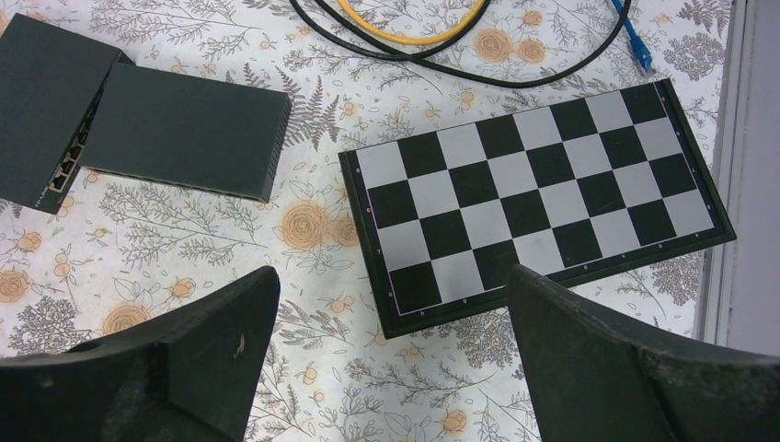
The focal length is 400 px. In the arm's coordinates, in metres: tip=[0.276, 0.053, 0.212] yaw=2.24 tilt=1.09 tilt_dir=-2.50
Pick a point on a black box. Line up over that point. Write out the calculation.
Black box: pixel (55, 63)
Where the gripper would land: (383, 294)
Error right in the image ~ -0.292 m
Error up in the image ~ 0.199 m
Image right, in the arm's axes = (cos(yaw), sin(yaw)) = (cos(2.24), sin(2.24)) = (-0.620, 0.784)
Image up, in the arm's axes = (-sin(yaw), cos(yaw)) = (-0.784, -0.620)
Move = error right * image right + error up * image up = -0.292 * (-0.620, 0.784) + 0.199 * (-0.784, -0.620) = (0.025, -0.352) m
New position = tip + move = (0.276, 0.053) + (0.025, -0.352) = (0.301, -0.299) m
Distance to move = sqrt(0.025**2 + (-0.352)**2) = 0.353 m
Lined up to begin with (within 0.02 m)? 0.353 >= 0.02, so no
